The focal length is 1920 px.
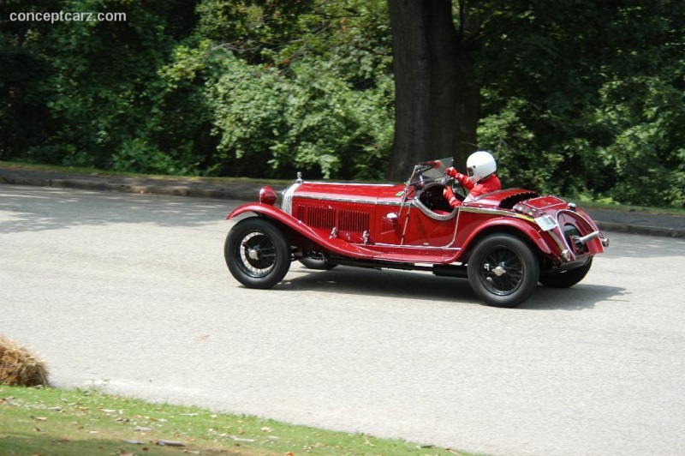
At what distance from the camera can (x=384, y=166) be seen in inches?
1864

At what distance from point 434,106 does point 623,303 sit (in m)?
18.0

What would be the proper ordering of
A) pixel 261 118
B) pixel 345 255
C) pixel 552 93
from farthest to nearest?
pixel 261 118
pixel 552 93
pixel 345 255

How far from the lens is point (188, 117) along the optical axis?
49.1 meters

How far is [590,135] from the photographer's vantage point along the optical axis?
44.2 meters

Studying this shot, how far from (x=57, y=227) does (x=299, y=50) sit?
2039 centimetres

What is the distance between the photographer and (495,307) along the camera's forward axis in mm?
19250

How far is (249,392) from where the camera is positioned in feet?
45.9

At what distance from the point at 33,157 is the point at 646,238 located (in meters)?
23.1

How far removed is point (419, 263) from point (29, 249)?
6.48 meters

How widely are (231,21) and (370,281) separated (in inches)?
1087

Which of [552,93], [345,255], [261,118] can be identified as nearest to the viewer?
[345,255]

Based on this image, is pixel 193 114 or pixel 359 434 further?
pixel 193 114

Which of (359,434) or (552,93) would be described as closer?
(359,434)

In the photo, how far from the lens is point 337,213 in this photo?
20922 mm

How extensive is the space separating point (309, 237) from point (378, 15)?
26.8 metres

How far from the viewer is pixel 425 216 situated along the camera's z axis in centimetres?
2008

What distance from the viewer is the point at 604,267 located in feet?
78.5

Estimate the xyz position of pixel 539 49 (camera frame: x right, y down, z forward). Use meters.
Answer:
(3.45, -3.13, 33.72)

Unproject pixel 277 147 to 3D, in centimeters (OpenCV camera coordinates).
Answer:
(-151, -187, 4491)

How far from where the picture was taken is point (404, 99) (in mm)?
36687

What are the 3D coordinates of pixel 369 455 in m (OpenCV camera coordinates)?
(0.15, 1.29, 10.90)

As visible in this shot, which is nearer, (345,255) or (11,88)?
(345,255)
